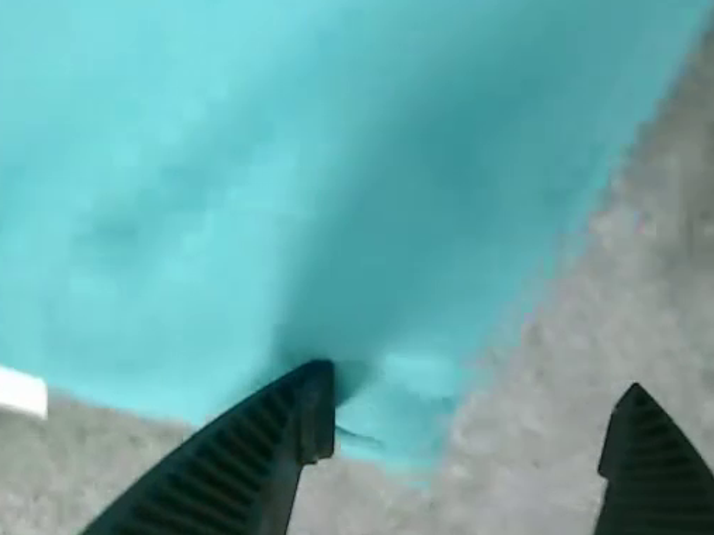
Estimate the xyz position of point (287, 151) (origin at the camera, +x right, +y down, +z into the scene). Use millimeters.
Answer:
(-13, -22, 123)

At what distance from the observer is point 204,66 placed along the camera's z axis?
113mm

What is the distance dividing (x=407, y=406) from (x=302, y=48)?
0.097 metres

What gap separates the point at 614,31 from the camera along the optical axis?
108 mm

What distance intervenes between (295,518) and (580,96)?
0.508ft

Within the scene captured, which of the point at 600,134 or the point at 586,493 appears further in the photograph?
the point at 586,493

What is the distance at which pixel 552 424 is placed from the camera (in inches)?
6.87

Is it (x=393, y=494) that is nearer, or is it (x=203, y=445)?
(x=203, y=445)

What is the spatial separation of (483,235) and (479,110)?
2.8 cm

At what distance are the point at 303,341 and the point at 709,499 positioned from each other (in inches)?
3.55

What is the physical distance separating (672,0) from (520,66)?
0.026 meters

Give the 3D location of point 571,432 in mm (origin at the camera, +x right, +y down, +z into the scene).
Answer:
(59, 46, 177)

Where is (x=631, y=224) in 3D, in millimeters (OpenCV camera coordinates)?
(57, -9, 134)

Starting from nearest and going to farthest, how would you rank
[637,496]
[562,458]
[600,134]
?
1. [637,496]
2. [600,134]
3. [562,458]

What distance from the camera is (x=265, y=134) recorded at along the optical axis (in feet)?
0.396

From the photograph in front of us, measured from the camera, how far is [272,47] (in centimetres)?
11.1

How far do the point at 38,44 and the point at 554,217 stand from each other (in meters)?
0.102

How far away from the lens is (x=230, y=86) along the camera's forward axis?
115 mm

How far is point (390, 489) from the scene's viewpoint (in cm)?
19.4

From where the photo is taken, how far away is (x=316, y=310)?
5.80 inches

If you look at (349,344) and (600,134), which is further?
(349,344)

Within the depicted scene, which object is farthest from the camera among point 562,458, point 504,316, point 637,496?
point 562,458

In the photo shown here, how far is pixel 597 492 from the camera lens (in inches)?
7.61
